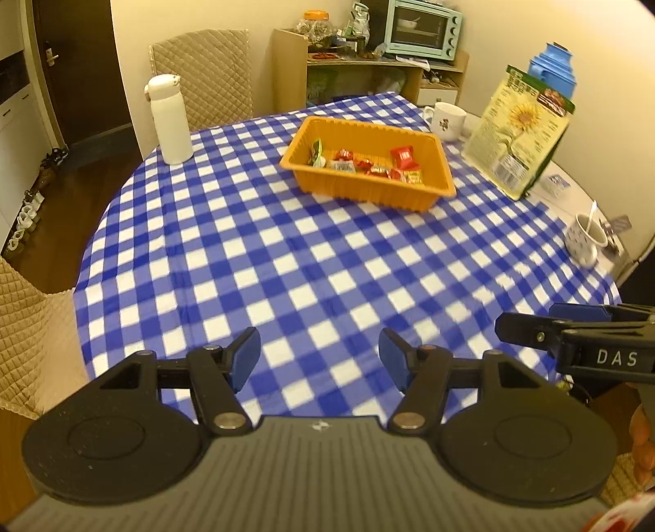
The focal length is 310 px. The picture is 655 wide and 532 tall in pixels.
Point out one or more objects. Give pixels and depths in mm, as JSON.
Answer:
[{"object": "blue-and-white checked tablecloth", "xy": [311, 262], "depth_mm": 410}, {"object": "orange plastic tray", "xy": [371, 190], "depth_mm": 472}, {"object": "white mug", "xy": [446, 121], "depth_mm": 646}, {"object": "wrapped snacks", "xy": [369, 164], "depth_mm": 545}, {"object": "white insulated bottle", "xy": [170, 119], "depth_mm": 493}, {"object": "tall sunflower-seed bag", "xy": [520, 143], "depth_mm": 508}]

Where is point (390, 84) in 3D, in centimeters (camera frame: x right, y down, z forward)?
(36.3, -89.2, 135.5)

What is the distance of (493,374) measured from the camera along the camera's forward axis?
0.241 feet

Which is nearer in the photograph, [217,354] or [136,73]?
[217,354]

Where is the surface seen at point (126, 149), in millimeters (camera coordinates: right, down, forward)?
(-1620, -913, 2070)

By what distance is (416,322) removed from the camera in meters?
0.35

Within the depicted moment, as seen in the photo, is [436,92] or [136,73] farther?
[436,92]

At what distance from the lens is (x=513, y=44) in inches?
36.04

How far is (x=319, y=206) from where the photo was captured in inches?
19.09

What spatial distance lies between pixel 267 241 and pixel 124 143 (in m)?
2.59

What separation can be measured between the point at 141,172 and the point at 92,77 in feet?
8.57

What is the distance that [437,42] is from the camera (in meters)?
1.19

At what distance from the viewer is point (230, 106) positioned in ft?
3.98

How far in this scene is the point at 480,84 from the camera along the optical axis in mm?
1210

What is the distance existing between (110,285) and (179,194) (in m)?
0.21

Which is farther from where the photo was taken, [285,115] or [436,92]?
[436,92]

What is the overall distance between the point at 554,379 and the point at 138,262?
2.030 ft

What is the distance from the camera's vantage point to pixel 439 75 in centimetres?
133.9
